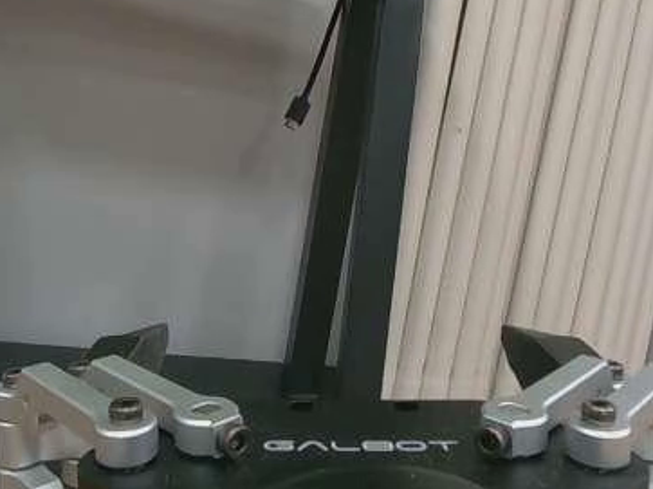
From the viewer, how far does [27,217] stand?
84.8 cm

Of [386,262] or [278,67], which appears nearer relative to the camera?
[386,262]

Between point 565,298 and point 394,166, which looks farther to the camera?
point 565,298

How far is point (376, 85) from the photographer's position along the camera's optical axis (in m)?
0.624

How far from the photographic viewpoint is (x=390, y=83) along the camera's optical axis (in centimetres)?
62.8

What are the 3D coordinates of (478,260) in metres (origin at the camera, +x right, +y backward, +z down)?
(0.180, -0.852, 0.018)

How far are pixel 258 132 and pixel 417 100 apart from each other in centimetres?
21.4

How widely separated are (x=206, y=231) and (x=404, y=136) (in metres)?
0.368

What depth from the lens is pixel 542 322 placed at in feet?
2.955

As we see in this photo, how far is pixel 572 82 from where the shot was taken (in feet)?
2.711

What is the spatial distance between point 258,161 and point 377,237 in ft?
1.041

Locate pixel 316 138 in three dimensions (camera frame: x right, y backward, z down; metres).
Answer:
(-0.014, -0.918, -0.140)

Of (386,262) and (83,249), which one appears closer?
(386,262)

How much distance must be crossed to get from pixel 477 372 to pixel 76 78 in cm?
60.3

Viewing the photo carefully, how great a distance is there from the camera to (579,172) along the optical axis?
85.8 centimetres

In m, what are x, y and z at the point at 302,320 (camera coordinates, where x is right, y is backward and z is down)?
(-0.029, -0.837, 0.087)

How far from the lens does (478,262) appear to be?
853 mm

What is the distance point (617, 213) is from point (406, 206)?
0.902 feet

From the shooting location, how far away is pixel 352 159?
777 mm

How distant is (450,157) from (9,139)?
518mm

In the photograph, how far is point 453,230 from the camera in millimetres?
833
